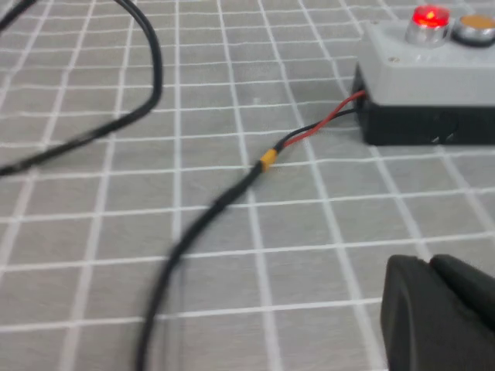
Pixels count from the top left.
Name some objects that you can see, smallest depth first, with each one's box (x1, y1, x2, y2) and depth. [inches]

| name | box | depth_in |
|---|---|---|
| black cable | [135, 109, 355, 371] | 9.8 |
| gray control box | [357, 21, 495, 107] | 12.1 |
| black cable | [0, 0, 163, 177] | 12.8 |

